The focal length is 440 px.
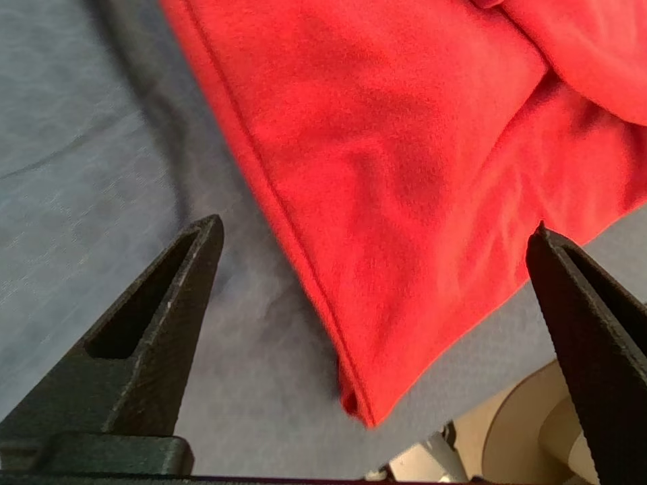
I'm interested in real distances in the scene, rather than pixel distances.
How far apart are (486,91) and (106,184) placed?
0.118 meters

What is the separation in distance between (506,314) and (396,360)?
3.39 inches

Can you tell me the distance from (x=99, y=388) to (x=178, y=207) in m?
0.071

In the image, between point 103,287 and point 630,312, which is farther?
point 103,287

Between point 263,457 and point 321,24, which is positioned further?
point 263,457

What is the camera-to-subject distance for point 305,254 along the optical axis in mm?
135

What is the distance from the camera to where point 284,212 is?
0.430 ft

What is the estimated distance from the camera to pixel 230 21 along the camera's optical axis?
0.386 ft

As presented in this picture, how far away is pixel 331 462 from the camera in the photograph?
186 millimetres

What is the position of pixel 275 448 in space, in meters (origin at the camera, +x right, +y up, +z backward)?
(-0.018, -0.078, -0.166)

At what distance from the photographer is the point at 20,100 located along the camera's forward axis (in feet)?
0.363

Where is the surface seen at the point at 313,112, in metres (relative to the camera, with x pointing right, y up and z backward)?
(-0.003, 0.038, -0.131)

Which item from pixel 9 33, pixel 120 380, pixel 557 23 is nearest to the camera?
pixel 120 380

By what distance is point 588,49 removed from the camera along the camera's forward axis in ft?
0.496

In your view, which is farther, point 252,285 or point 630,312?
point 252,285

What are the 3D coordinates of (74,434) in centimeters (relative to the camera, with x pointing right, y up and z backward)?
(-3.4, -2.7, -6.1)

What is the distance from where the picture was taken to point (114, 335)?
82mm

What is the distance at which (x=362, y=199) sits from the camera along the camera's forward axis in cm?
14.2

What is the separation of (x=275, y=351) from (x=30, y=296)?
0.247 feet

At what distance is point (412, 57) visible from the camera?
13.2 centimetres

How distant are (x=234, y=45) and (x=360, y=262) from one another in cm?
7.4

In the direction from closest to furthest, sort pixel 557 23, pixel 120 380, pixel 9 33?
pixel 120 380
pixel 9 33
pixel 557 23

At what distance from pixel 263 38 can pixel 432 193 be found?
0.069m
